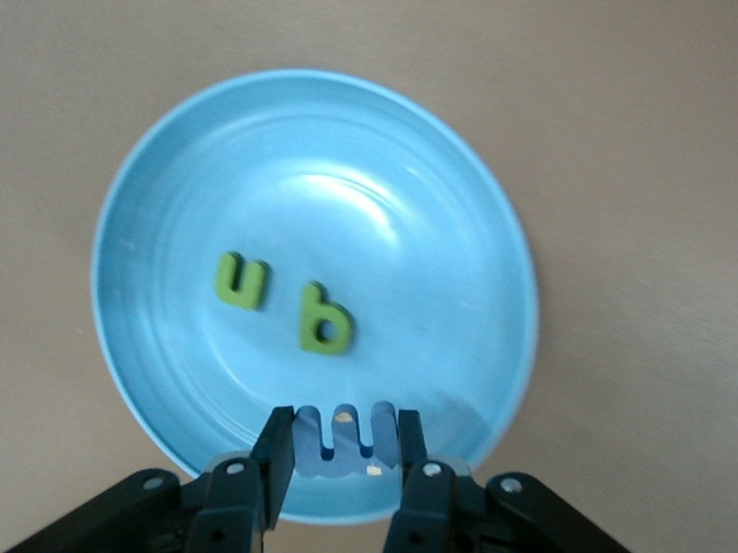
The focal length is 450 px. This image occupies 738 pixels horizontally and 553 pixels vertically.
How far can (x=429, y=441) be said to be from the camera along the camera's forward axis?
201 millimetres

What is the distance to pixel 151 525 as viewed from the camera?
102mm

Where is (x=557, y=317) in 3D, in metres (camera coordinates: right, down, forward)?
(0.081, 0.016, 0.194)

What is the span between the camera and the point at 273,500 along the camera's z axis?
12.8cm

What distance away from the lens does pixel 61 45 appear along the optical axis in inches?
8.59

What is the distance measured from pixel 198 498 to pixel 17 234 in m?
0.22

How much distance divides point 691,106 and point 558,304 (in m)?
0.09

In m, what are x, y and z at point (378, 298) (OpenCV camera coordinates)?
(0.003, 0.008, 0.201)

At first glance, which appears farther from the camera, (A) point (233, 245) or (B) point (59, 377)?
(B) point (59, 377)

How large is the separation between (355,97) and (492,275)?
0.09m

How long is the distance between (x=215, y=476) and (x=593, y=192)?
0.564 feet

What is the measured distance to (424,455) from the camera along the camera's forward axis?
5.05 inches

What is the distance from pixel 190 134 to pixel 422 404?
0.16 m

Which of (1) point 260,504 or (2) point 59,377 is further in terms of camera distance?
(2) point 59,377

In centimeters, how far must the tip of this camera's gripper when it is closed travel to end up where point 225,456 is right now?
5.3

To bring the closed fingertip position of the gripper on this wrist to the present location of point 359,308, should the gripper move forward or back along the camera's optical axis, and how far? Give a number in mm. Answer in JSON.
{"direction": "forward", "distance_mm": 39}

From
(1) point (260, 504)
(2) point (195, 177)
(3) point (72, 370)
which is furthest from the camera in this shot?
(3) point (72, 370)

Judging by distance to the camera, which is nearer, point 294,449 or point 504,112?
point 294,449

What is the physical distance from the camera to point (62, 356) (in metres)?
0.25

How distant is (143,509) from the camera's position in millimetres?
100

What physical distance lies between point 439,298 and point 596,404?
0.280 feet

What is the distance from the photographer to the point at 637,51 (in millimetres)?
172

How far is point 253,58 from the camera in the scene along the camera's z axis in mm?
201

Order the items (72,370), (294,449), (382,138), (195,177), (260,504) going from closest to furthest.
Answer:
1. (260,504)
2. (294,449)
3. (382,138)
4. (195,177)
5. (72,370)

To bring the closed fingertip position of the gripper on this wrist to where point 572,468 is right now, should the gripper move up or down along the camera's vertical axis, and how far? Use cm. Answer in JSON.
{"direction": "down", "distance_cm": 2.4}

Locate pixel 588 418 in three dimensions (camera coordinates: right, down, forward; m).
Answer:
(0.097, 0.062, 0.199)

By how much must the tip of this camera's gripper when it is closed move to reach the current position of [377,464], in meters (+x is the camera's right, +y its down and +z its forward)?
(0.012, 0.001, -0.010)
